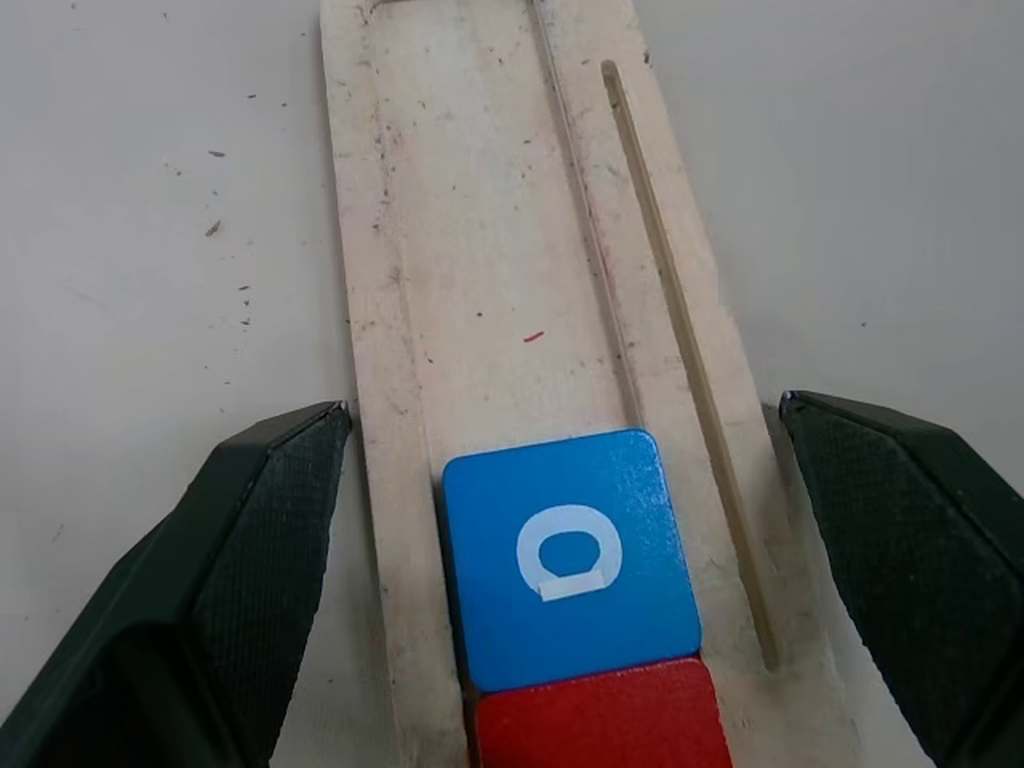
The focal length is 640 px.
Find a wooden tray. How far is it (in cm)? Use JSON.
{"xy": [479, 240], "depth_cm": 11.0}
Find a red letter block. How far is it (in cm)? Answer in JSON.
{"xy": [602, 722], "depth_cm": 8.0}
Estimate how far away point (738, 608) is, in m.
0.09
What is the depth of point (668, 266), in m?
0.11
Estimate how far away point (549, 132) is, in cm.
11.8
